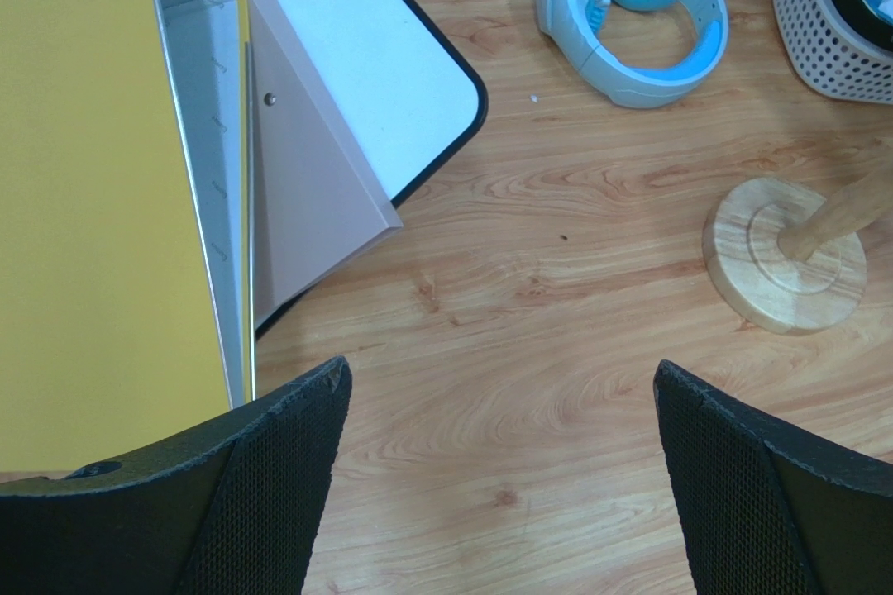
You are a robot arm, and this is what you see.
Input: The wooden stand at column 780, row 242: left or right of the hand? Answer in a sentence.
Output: The wooden stand at column 780, row 242 lies to the gripper's right.
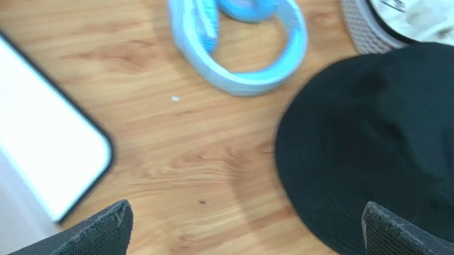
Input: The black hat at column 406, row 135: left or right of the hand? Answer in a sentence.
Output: The black hat at column 406, row 135 lies to the gripper's right.
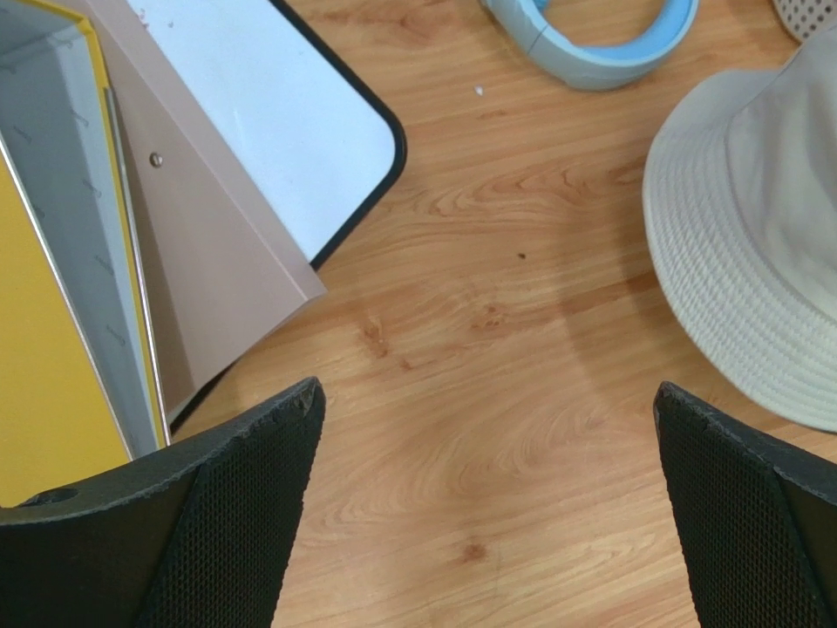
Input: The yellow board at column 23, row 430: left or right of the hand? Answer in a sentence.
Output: The yellow board at column 23, row 430 lies to the gripper's left.
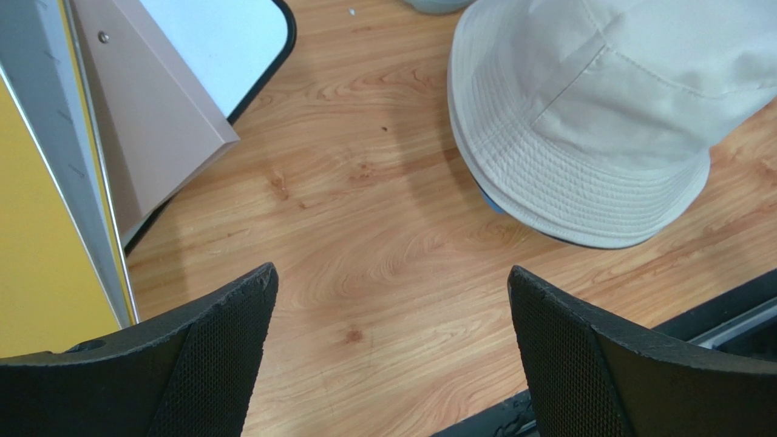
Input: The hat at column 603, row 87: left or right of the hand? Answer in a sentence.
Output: The hat at column 603, row 87 lies to the gripper's right.
